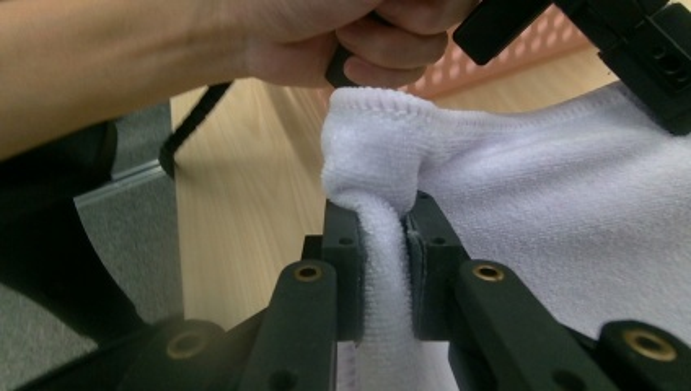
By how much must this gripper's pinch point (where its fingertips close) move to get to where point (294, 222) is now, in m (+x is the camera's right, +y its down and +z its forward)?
(-0.043, 0.012, 0.125)

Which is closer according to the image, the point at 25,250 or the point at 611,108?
the point at 611,108

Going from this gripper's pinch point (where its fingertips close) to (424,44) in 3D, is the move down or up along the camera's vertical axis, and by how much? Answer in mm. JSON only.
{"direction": "up", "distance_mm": 75}

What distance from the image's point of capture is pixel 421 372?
3.19 inches

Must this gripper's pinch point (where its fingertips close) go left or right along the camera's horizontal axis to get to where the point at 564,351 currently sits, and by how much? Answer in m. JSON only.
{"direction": "right", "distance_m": 0.022}

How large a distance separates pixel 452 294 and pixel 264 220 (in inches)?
7.23

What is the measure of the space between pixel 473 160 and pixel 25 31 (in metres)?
0.20

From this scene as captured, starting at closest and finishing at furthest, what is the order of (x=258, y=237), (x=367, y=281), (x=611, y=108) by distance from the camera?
(x=367, y=281) → (x=611, y=108) → (x=258, y=237)

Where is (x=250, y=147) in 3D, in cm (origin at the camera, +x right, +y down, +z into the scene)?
(-7.8, -3.9, 29.1)

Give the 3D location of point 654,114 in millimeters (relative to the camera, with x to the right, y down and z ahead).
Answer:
(111, -29, 126)

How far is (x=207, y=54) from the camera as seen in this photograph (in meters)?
0.17

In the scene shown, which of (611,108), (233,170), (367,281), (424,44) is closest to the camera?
(367,281)

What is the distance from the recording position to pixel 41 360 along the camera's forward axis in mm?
898

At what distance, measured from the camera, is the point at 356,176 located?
90mm

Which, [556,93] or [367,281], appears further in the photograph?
[556,93]

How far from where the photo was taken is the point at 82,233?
1.055ft

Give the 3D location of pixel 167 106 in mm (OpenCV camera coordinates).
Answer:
(-759, -377, 1505)

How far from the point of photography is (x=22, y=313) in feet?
3.21

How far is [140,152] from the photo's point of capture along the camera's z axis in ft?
4.40

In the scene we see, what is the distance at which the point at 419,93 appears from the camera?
283mm

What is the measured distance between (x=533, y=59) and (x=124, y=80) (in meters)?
0.30

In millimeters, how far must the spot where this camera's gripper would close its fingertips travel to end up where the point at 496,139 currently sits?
56

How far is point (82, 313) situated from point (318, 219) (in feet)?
1.00

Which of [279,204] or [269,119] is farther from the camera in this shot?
[269,119]

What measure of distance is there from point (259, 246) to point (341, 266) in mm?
163

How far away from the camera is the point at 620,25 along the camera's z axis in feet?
0.37

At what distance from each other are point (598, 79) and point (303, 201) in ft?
0.86
